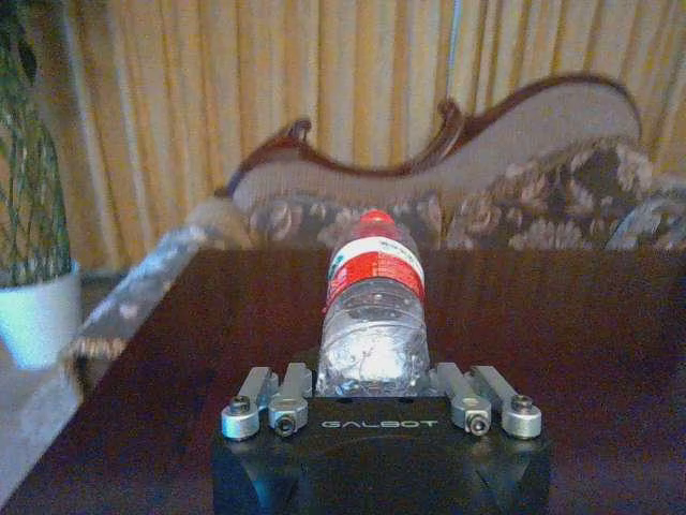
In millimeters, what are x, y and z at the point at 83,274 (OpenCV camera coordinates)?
(-1418, 61, 2266)

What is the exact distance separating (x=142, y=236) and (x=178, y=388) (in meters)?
2.166

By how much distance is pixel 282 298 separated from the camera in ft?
1.383

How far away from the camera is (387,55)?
1995 mm

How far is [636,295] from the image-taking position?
438 millimetres

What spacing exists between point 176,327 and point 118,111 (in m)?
2.031

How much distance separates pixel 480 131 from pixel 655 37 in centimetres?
124.5

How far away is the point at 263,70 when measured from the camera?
198.2cm

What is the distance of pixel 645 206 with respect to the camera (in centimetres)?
134.6

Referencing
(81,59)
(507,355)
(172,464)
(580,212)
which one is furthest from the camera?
(81,59)

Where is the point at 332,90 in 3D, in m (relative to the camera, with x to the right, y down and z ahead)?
(-0.060, -0.834, 2.040)

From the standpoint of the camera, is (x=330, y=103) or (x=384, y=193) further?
(x=330, y=103)

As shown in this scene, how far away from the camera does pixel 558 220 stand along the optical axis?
1.457 m

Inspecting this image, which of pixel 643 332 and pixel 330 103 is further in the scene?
pixel 330 103

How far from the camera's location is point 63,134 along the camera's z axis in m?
2.014

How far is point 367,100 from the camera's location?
2.073 meters

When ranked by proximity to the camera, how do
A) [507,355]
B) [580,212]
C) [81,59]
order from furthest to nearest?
[81,59], [580,212], [507,355]

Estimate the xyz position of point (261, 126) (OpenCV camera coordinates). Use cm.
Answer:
(-41.6, -67.5, 207.9)

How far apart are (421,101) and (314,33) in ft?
1.947

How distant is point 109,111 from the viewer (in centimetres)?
199.5

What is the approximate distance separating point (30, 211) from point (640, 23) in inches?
110.44

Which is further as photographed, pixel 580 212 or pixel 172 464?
pixel 580 212

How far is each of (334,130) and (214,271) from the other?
5.832ft
